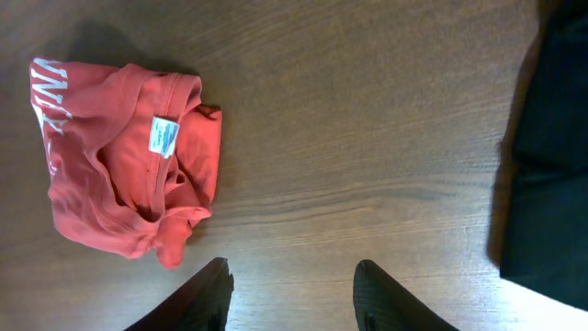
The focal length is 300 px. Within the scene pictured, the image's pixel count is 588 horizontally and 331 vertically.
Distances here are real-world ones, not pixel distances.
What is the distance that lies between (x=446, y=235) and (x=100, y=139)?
34.3cm

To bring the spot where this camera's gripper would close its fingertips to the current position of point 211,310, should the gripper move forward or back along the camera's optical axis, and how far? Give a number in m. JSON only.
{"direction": "back", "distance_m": 0.018}

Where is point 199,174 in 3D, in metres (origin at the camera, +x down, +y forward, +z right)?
(0.010, 0.313, -0.096)

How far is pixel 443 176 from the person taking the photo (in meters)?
0.249

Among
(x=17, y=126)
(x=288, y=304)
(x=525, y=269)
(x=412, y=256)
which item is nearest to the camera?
(x=525, y=269)

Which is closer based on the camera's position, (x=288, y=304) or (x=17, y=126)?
(x=288, y=304)

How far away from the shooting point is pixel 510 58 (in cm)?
21.5

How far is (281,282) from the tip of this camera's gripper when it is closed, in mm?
254

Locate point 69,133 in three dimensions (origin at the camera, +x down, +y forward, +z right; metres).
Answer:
(-0.034, 0.323, -0.243)

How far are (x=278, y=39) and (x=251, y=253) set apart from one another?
0.734 feet

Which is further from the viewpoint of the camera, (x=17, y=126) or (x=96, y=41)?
(x=17, y=126)

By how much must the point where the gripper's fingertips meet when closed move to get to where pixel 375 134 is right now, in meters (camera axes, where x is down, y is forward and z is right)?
(-0.061, 0.165, 0.073)

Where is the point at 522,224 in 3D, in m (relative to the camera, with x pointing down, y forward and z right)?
(0.045, 0.220, 0.172)

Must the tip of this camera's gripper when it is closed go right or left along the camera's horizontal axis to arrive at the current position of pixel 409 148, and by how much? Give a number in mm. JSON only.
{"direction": "right", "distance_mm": 100}

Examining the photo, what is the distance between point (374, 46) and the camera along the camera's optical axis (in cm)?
24.3

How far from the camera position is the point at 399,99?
0.809 ft

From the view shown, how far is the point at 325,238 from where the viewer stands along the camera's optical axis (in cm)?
29.8

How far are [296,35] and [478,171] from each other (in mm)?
190

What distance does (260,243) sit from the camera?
326mm

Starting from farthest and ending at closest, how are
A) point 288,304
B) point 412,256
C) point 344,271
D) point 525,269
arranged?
point 288,304, point 344,271, point 412,256, point 525,269

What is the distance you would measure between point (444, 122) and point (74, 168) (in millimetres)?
362

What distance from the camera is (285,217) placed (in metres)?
0.308

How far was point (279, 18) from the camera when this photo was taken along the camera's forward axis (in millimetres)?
263

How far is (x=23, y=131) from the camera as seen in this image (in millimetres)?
416

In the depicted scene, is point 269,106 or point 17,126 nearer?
point 269,106

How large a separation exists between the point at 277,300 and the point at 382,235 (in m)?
0.146

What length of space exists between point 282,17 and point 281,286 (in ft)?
0.900
